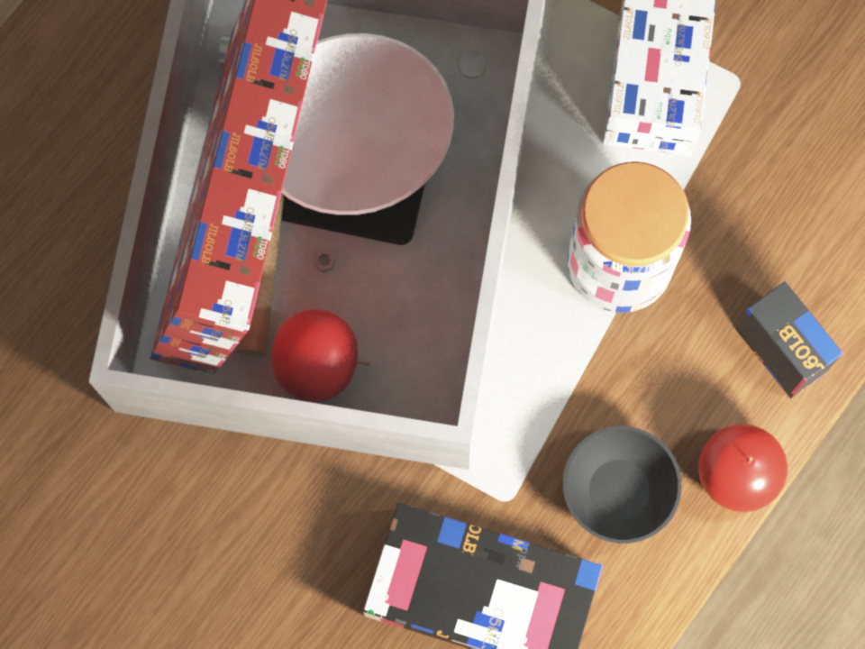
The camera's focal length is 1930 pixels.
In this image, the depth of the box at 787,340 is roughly 5.1 ft.
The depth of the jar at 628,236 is 4.9 ft.
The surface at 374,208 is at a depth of 5.2 ft.
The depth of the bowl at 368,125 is 5.4 ft.
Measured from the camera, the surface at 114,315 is 4.9 ft away.
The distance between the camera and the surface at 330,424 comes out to 4.9 ft.
